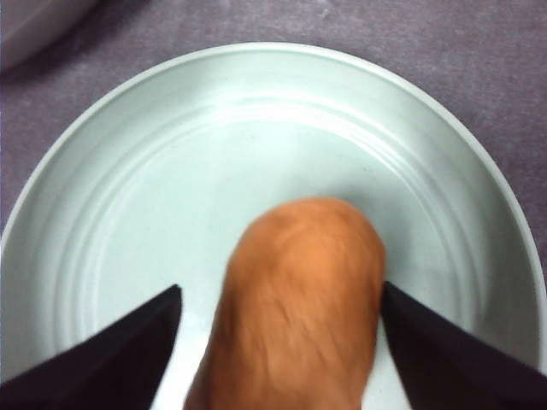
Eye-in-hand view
What's the distance to the surface at (391, 220) from the camera position (centimetres)?
The estimated depth of the surface at (391, 220) from the camera is 15.7 cm.
What is the depth value of the surface at (300, 150) (centimetres)?
The surface at (300, 150) sits 16.8 cm from the camera.
Depth of the surface at (53, 235) from the viewer (centimetres)?
The distance from the camera to the surface at (53, 235) is 16.4 cm.
